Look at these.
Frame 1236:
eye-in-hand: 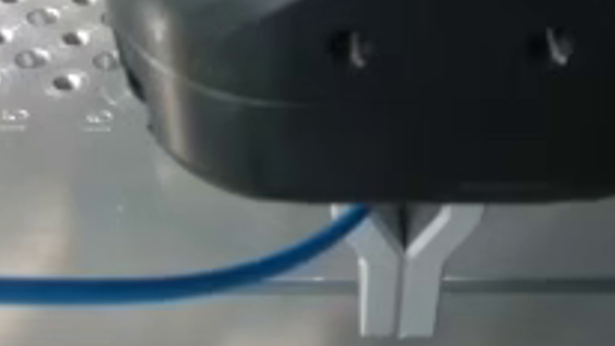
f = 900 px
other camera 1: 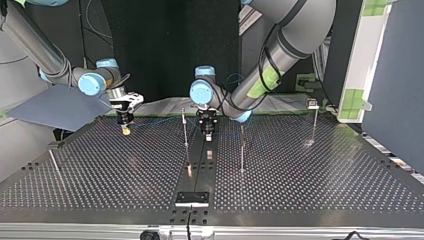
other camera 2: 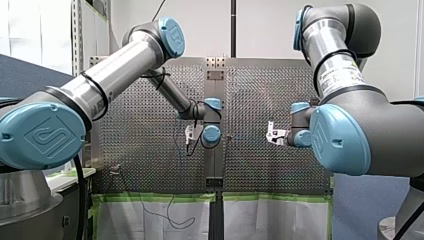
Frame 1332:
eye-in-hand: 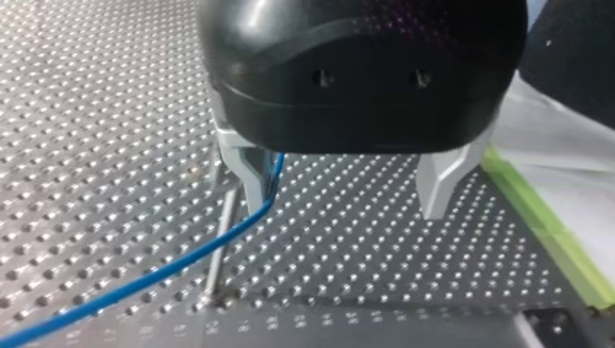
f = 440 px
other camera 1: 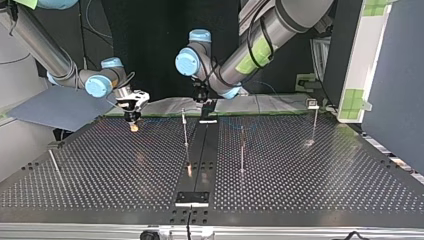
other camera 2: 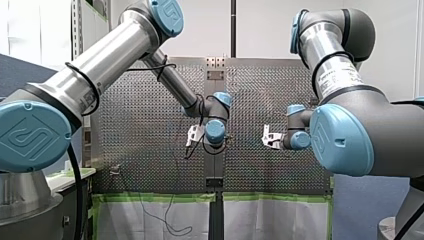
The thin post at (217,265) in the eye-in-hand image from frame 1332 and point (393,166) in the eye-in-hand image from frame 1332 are 26.3 cm apart.
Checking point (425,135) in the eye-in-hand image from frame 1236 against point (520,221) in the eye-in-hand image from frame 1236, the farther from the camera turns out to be point (520,221) in the eye-in-hand image from frame 1236.
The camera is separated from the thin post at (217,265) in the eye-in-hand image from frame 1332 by 28.0 cm.
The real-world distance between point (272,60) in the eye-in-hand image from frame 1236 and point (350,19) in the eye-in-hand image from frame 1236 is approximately 0.8 cm.
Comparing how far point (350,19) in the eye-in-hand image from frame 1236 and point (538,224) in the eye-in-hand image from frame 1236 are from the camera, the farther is point (538,224) in the eye-in-hand image from frame 1236.
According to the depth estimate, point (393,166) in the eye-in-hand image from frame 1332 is 48.3 cm from the camera.
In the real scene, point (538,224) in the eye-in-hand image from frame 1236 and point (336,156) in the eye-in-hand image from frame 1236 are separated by 12.5 cm, point to point.
